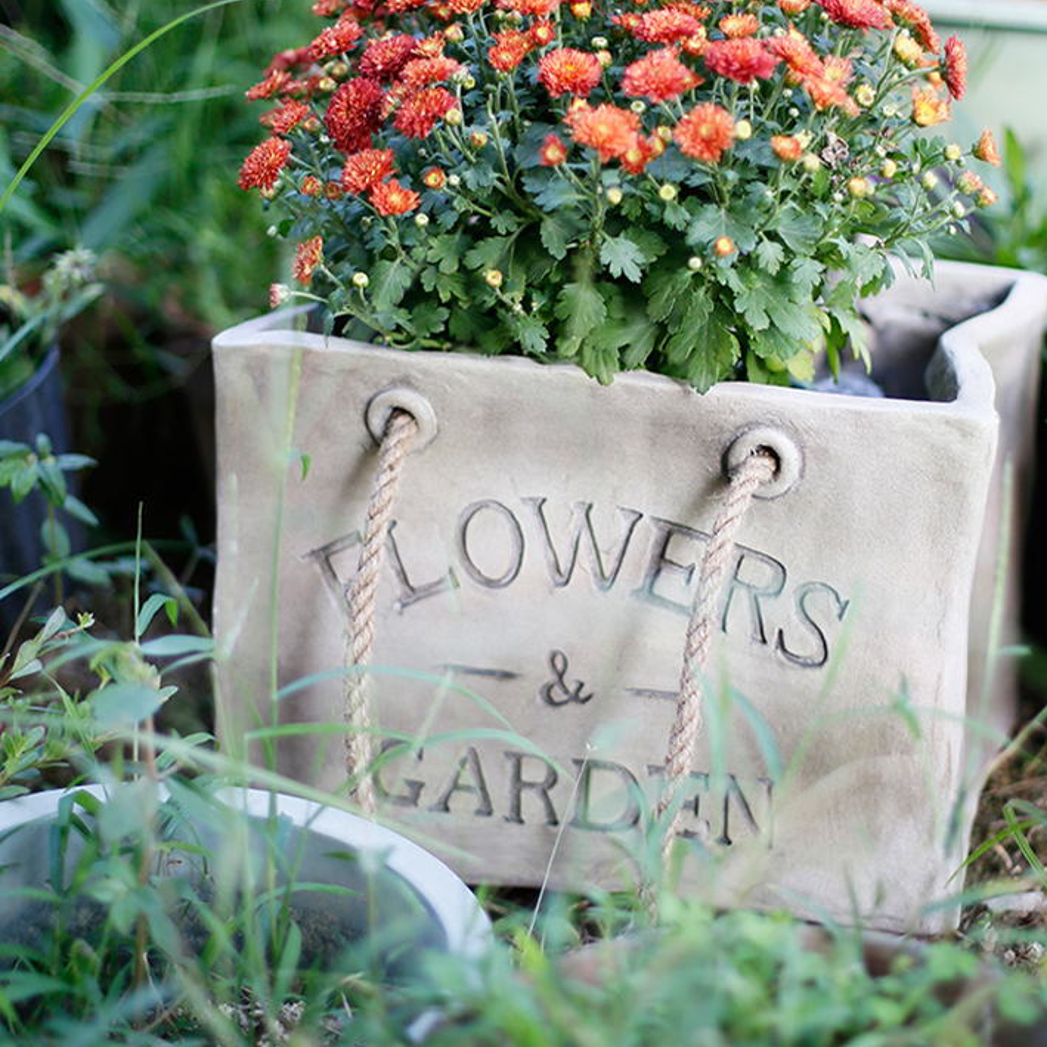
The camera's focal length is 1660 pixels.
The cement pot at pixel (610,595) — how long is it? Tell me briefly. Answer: The estimated length of the cement pot at pixel (610,595) is 287 mm.
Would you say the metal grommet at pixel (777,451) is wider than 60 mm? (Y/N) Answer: N
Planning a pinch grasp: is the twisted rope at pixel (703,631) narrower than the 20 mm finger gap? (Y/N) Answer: Y
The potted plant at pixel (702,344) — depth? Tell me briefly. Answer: From the viewpoint of this photo, the potted plant at pixel (702,344) is 566 mm away.
